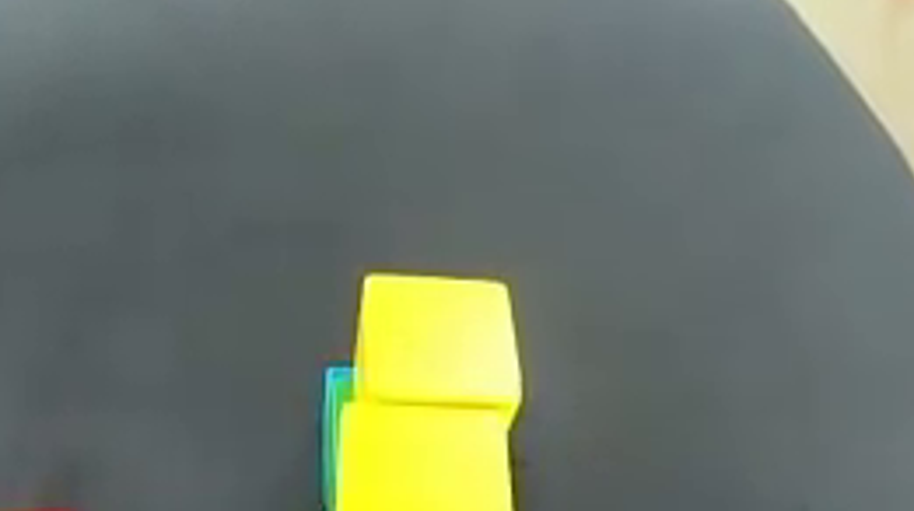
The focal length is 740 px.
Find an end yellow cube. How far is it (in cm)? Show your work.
Pixel: (421, 467)
Edges: (338, 491), (513, 506)
Size in pixels = √((513 − 338)² + (506 − 491)²) = 176 px
True size ≈ 3.0 cm
Distance from the camera = focal length × true size / size in pixels = 740 × 3.0 / 176 = 12.6 cm
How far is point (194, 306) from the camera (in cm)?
25.3
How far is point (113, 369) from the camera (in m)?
0.234
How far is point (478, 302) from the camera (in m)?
0.149
